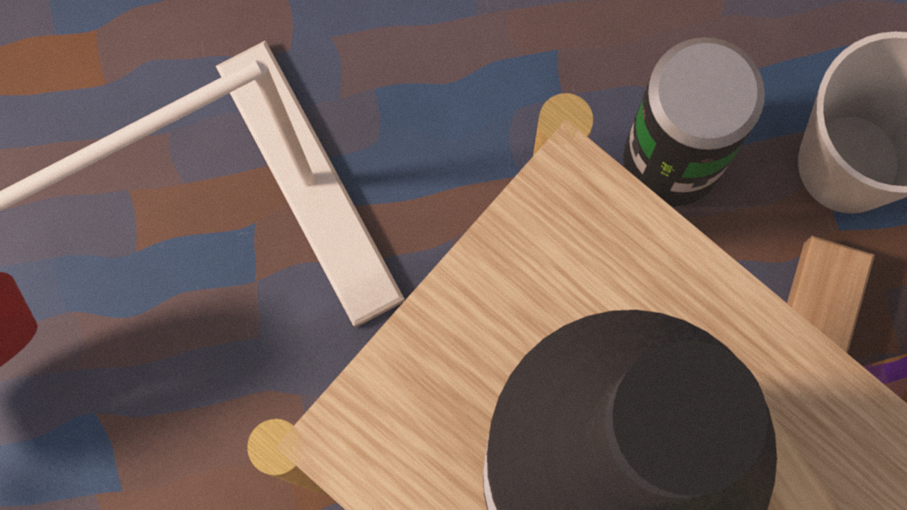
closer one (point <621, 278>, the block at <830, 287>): Point <621, 278>
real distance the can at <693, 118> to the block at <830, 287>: 151 mm
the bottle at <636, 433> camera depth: 314 mm
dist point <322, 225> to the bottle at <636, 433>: 554 mm
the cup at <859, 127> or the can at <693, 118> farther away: The cup
